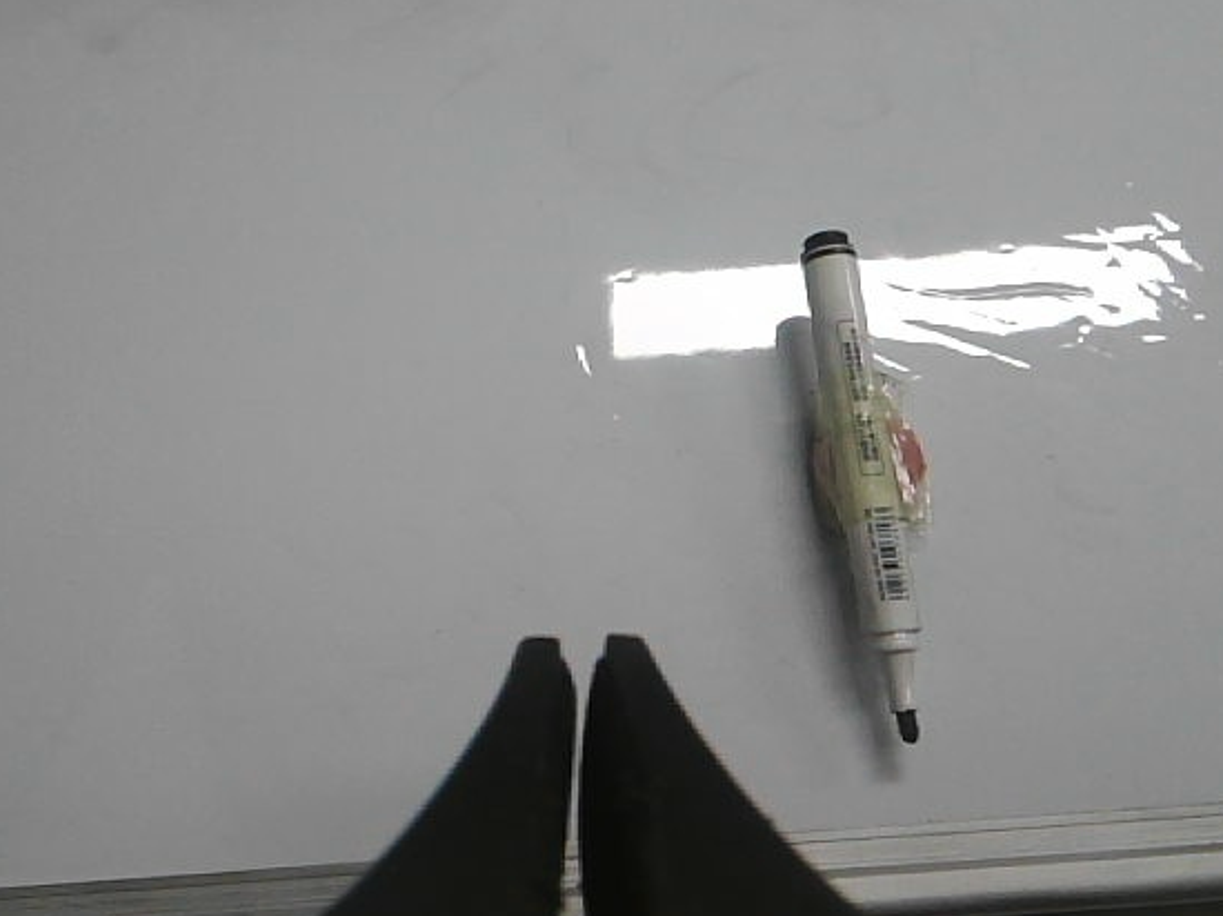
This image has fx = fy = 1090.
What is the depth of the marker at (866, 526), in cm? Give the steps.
Actual size ≈ 13.2 cm
Edge pixels: (823, 231), (894, 713)
Size in the image = √((894 - 823)² + (713 - 231)²) = 487 px
Depth = focal length · actual size / size in the image = 1090 · 13.2 / 487 = 29.5 cm
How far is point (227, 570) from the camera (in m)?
0.303
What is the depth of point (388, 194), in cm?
35.0
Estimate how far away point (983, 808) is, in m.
0.280
